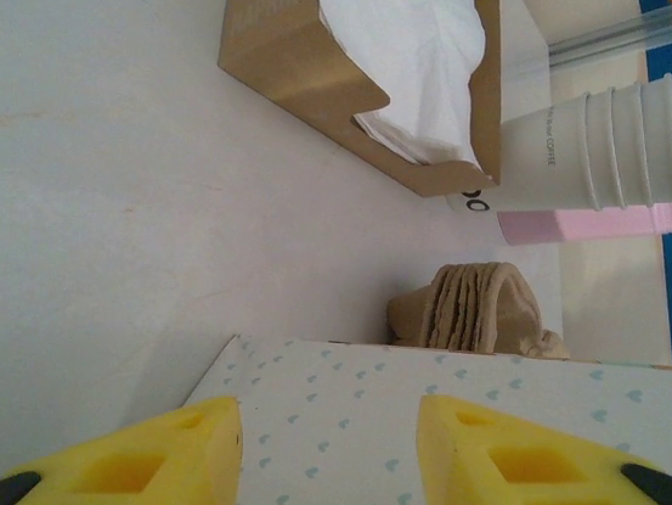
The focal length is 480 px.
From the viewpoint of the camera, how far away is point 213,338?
0.648 feet

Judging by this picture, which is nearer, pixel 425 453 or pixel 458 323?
pixel 425 453

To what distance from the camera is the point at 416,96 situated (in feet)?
0.89

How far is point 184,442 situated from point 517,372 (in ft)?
0.31

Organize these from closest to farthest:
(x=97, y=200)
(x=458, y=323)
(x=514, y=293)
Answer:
(x=97, y=200)
(x=458, y=323)
(x=514, y=293)

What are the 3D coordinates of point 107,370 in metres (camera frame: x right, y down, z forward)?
(-0.078, 0.040, 0.160)

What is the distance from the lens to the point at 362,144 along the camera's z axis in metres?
0.28

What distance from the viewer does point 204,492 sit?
0.07 metres

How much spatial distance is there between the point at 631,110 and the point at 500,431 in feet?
1.01

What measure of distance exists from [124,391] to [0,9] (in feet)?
0.42

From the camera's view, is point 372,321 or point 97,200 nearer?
point 97,200

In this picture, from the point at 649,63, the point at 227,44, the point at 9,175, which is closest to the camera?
the point at 9,175

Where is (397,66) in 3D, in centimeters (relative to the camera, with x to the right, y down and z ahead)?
(3.4, -10.1, 25.8)

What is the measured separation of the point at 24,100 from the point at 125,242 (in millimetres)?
55

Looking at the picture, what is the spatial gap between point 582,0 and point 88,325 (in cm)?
79.9

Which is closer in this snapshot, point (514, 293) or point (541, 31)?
point (514, 293)

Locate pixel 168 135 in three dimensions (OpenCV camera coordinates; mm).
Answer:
(-67, -46, 186)

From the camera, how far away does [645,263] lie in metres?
0.72

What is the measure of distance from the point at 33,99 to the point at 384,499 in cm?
15.5

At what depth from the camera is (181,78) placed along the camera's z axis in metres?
0.19

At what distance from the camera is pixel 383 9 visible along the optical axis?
0.817 ft

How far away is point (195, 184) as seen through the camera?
195 mm

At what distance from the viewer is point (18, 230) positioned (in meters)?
0.14
